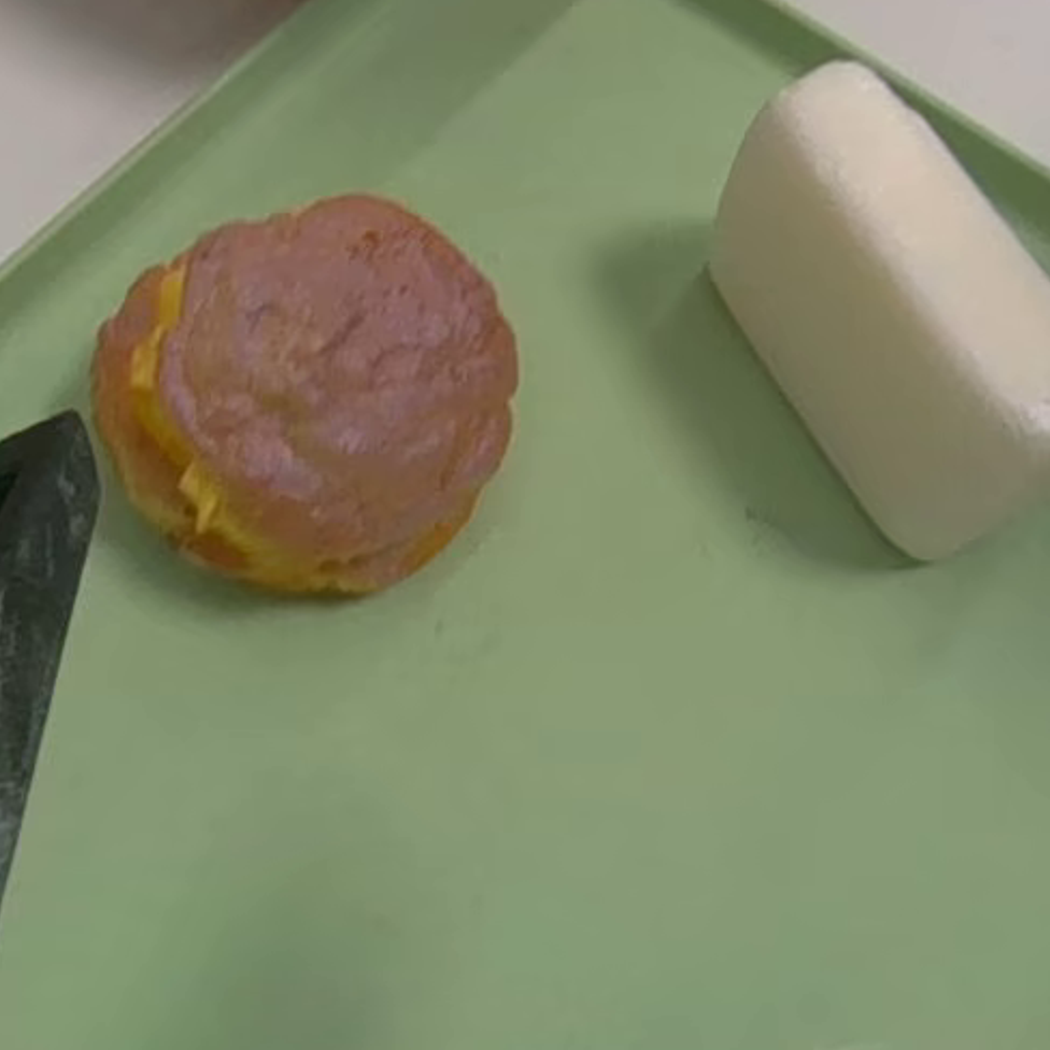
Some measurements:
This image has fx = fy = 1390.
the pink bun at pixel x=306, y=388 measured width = 8 centimetres
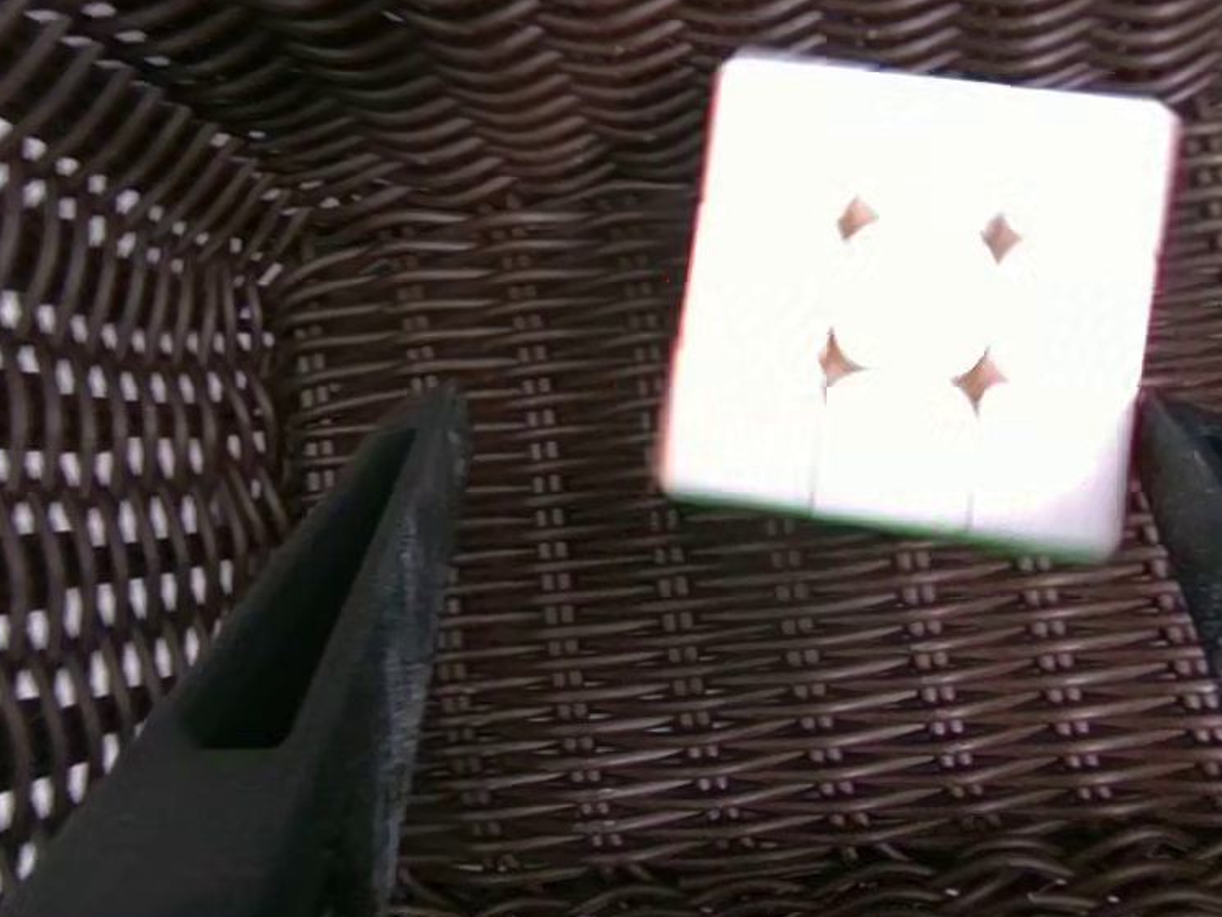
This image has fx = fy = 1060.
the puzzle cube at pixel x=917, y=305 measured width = 6 centimetres
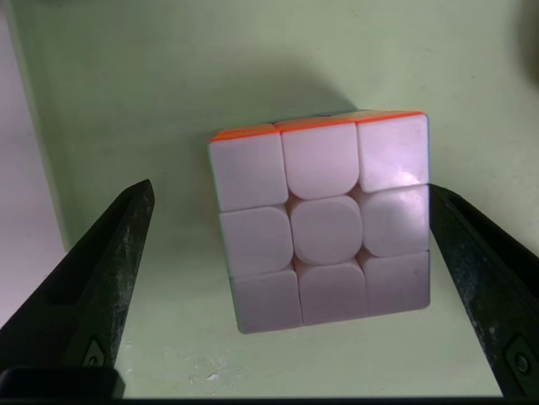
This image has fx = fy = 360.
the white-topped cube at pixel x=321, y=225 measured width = 2 centimetres
